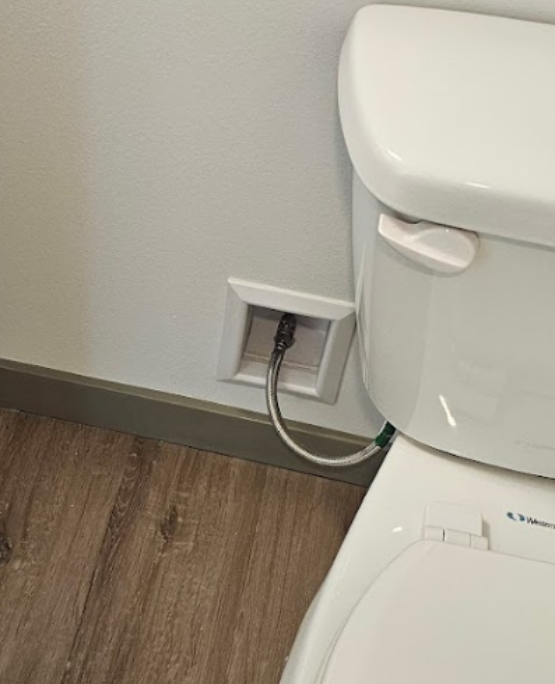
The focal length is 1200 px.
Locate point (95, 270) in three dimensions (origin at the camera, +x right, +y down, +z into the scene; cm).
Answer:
(-19, -8, 126)

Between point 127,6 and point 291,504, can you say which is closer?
point 127,6

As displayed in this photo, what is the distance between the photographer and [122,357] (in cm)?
138

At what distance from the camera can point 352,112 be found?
0.87m

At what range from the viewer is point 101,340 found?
136cm

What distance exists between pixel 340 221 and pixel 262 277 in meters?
0.12

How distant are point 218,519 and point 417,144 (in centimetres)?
70

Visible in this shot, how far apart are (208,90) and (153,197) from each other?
0.50 ft

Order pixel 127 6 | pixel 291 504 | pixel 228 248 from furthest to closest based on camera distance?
pixel 291 504, pixel 228 248, pixel 127 6

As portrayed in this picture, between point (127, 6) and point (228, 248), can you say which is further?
point (228, 248)

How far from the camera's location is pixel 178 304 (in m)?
1.28

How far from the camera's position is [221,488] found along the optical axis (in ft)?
4.73

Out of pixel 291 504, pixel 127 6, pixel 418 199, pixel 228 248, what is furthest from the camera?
pixel 291 504

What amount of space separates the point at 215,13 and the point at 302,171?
18cm

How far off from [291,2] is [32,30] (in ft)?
0.76

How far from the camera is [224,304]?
4.15ft

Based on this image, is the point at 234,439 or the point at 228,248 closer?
the point at 228,248

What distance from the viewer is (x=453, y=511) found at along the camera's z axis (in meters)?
1.04

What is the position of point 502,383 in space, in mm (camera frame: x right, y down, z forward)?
(179, 32, 986)

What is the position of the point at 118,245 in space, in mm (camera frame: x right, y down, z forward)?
(-163, -99, 1220)

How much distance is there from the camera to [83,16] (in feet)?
3.28

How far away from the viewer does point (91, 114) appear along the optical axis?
1085mm

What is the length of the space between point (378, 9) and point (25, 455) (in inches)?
29.4
